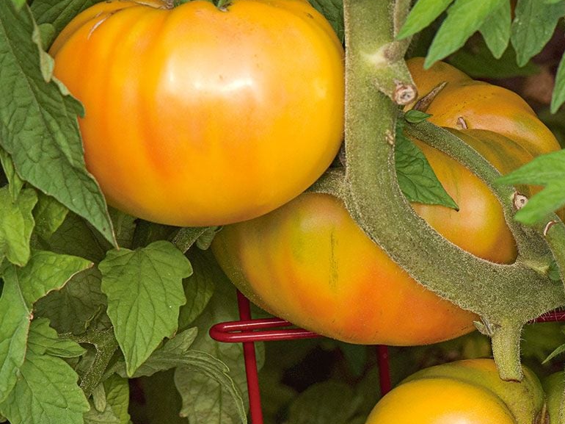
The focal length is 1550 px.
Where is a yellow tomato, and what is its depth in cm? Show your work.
Pixel: (205, 98)
Edge pixels: (73, 94), (343, 98)
Apparent size = √((343 - 73)² + (98 - 94)²) = 270 px
Real size ≈ 8.8 cm
Depth = focal length × real size / apparent size = 1550 × 8.8 / 270 = 50.5 cm
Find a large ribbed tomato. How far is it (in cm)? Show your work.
Pixel: (353, 267)
Edge pixels: (271, 311), (547, 128)
Apparent size = √((547 - 271)² + (311 - 128)²) = 331 px
Real size ≈ 12.1 cm
Depth = focal length × real size / apparent size = 1550 × 12.1 / 331 = 56.7 cm
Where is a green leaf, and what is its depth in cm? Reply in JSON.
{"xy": [215, 392], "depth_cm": 63.4}
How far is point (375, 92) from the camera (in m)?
0.51
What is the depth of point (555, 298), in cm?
57.7
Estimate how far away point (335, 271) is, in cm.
55.9
